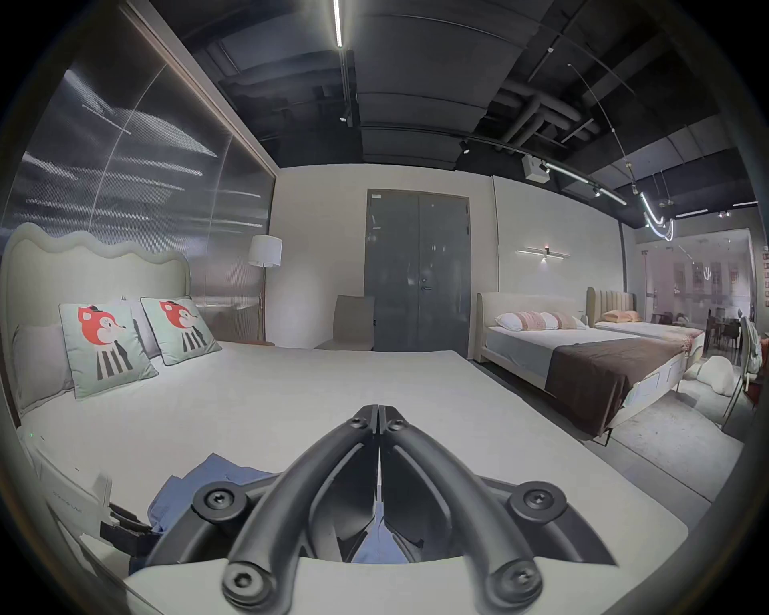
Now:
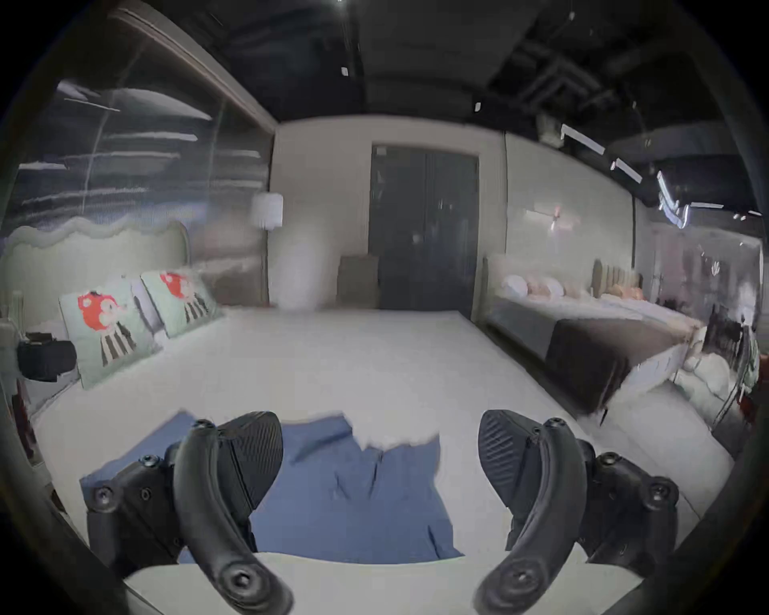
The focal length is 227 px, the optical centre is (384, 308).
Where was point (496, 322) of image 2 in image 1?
[493, 357]
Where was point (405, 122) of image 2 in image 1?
[398, 168]
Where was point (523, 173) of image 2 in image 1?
[511, 211]
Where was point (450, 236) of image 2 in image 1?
[444, 277]
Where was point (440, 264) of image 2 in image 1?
[435, 305]
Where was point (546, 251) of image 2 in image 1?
[538, 285]
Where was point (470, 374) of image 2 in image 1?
[469, 405]
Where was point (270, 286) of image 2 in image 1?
[267, 325]
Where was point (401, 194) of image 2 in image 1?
[396, 238]
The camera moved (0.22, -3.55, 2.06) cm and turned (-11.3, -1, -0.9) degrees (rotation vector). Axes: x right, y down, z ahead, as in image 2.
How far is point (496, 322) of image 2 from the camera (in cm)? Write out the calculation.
Same point in image 1: (493, 357)
Lens distortion: too large to triangulate
Estimated depth ~ 228.9 cm
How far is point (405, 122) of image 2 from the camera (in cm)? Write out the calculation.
Same point in image 1: (398, 168)
Lens distortion: too large to triangulate
Estimated depth ~ 241.3 cm
